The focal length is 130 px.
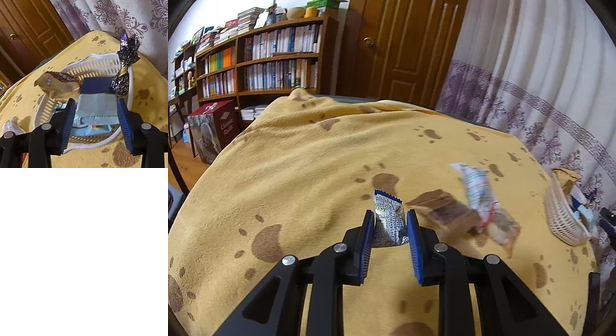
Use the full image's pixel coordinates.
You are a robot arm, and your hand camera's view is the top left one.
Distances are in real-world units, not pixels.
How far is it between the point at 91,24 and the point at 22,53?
40.17 inches

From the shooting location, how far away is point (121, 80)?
18.0 centimetres

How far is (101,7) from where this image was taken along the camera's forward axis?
0.452 metres

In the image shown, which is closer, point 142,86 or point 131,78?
point 131,78

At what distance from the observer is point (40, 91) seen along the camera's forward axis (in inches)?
16.83

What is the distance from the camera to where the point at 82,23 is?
0.929 metres

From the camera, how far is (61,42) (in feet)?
4.499

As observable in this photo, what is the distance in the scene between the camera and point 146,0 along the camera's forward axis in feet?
0.629

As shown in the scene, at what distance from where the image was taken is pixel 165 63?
0.970 feet

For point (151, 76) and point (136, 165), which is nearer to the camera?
point (136, 165)

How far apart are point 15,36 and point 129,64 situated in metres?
1.422

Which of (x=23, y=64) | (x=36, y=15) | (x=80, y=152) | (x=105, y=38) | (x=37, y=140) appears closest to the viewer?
(x=37, y=140)

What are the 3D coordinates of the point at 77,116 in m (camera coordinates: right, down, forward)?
(-0.008, 0.039, 0.153)

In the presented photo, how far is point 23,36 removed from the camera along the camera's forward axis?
1255mm

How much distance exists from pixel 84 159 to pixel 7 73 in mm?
1379

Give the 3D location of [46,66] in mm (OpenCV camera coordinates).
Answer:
(-165, -74, 542)

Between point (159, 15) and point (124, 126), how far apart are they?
253 millimetres
